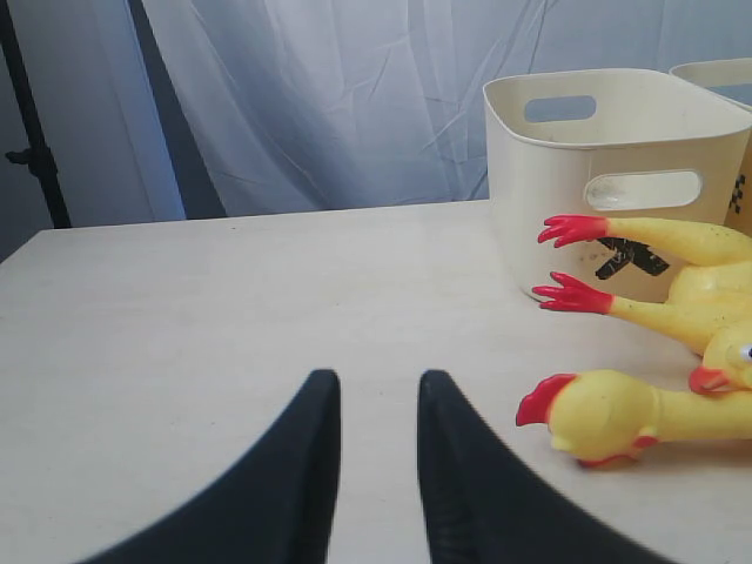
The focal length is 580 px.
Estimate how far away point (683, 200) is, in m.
0.433
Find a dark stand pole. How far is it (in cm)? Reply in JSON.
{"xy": [38, 158], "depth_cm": 76.9}
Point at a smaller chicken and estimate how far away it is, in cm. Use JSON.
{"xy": [604, 416], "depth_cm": 30.9}
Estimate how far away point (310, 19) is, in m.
0.770
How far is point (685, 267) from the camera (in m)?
0.400
